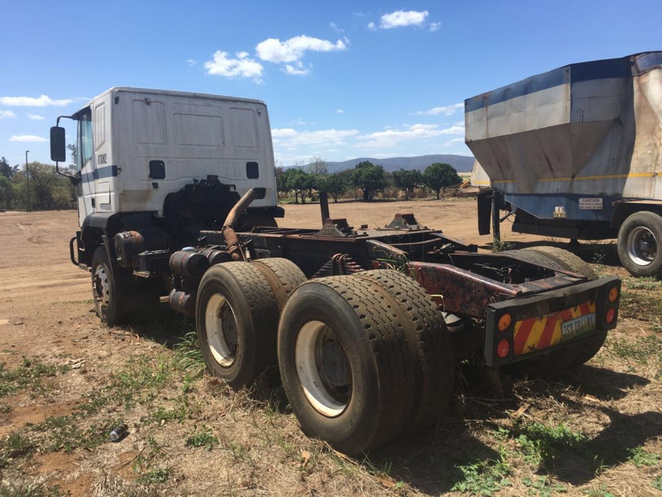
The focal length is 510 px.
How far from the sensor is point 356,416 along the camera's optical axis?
2.94 m

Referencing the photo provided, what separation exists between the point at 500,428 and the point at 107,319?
5.56m

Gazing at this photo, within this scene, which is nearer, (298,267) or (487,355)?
(487,355)

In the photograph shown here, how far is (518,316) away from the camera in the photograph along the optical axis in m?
2.83

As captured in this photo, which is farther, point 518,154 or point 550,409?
point 518,154

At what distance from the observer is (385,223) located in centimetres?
2559

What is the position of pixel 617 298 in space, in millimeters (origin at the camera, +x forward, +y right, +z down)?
(3266, 1829, 318)

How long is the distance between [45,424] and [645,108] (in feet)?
31.1

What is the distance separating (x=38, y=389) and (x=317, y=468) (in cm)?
308

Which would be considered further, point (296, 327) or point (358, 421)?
point (296, 327)

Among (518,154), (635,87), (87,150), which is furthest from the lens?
(518,154)

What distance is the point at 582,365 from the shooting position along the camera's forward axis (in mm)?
4414

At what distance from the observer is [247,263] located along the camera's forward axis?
4430mm

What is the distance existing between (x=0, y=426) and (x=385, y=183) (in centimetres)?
4805

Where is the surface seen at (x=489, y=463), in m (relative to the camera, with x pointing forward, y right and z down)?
(2.94, 0.91, 1.23)

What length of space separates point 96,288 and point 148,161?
2102mm

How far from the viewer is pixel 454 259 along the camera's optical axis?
14.4ft

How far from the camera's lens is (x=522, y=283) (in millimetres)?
3379

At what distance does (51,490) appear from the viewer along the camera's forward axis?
295 cm

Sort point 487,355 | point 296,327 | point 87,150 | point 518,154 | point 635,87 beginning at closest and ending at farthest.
1. point 487,355
2. point 296,327
3. point 87,150
4. point 635,87
5. point 518,154

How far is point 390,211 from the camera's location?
108ft

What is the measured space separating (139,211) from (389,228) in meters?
3.43

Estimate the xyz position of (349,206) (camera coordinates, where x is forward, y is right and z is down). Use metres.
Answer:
(39.16, 1.38, -3.18)
